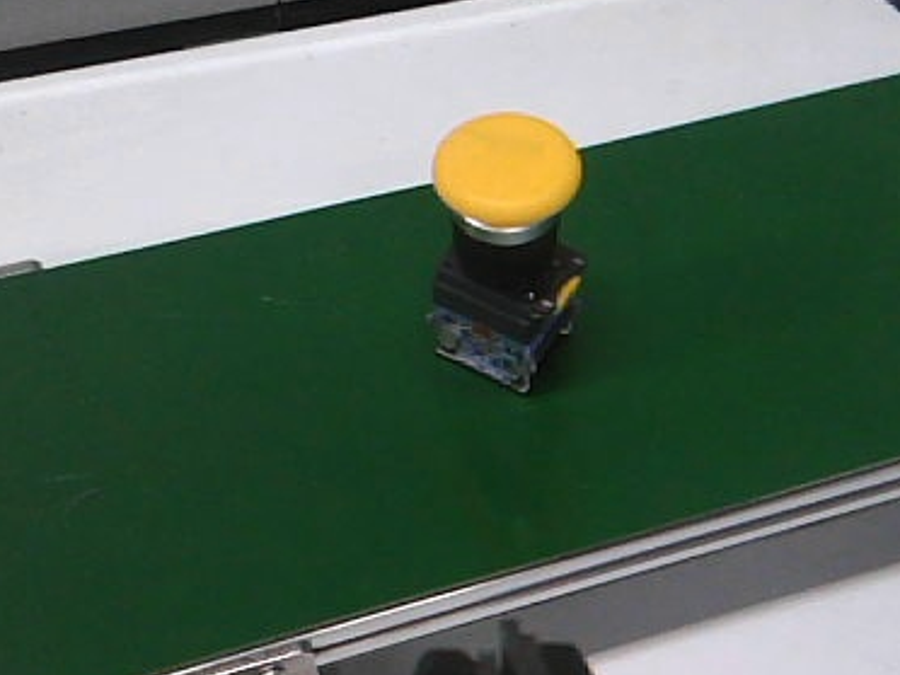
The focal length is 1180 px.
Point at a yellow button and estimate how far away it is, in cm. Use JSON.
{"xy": [504, 170], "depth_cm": 28.6}
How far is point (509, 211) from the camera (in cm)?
28.3
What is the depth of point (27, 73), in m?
0.53
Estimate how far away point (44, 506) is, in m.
0.33
